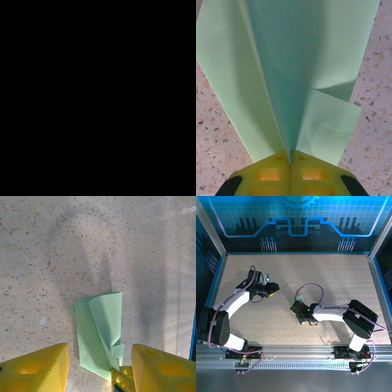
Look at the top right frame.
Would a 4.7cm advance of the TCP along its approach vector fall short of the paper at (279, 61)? No
